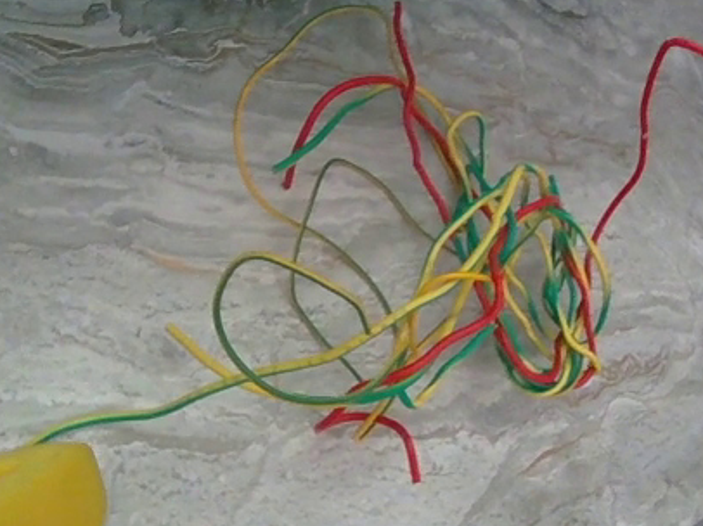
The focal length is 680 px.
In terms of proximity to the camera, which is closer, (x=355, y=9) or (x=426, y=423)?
(x=426, y=423)

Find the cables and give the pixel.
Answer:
[456,262]

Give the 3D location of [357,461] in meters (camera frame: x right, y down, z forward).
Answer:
(0.003, 0.072, 0.252)

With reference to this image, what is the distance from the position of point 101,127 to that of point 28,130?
0.021 m

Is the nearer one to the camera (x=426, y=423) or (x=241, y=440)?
(x=241, y=440)

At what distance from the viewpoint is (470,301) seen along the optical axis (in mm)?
287

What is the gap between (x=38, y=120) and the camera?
225 mm

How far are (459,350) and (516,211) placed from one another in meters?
0.064

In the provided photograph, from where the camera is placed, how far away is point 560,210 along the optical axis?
29.1cm

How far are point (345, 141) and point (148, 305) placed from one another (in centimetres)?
9.9

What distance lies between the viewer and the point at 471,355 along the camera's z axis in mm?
282

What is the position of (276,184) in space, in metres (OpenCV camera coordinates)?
(-0.028, -0.030, 0.257)

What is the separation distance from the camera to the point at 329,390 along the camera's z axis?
252mm

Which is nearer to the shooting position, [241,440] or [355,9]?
[241,440]

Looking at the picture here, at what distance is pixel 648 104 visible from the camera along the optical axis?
14.47 inches

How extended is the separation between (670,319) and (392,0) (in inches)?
8.45

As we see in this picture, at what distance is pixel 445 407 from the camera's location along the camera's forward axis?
27.2cm

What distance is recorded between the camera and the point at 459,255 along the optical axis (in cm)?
28.6
